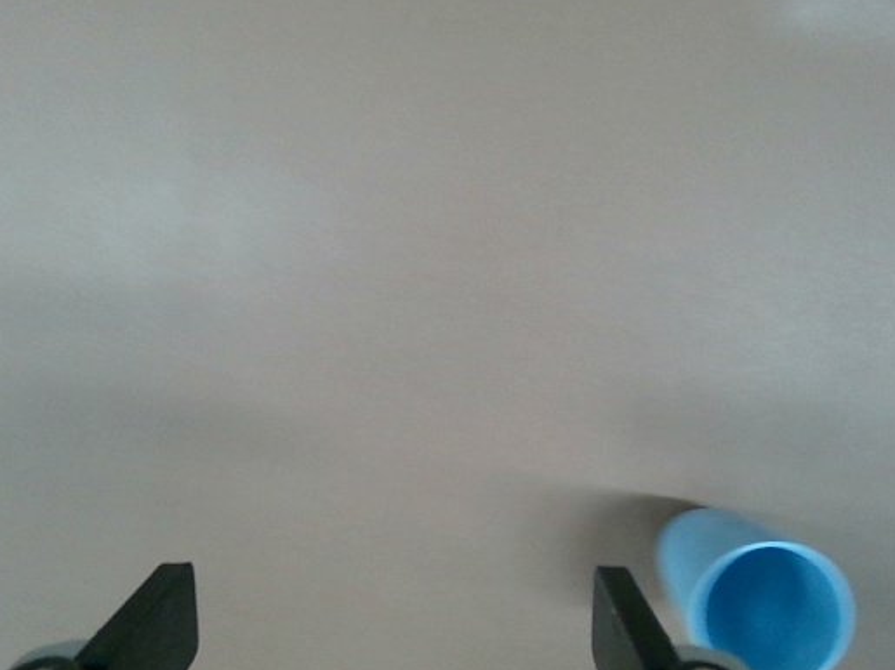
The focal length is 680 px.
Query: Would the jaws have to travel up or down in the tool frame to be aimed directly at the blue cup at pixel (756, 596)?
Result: down
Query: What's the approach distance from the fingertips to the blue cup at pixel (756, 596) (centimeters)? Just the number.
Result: 21.5
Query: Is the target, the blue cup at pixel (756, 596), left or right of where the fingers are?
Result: right
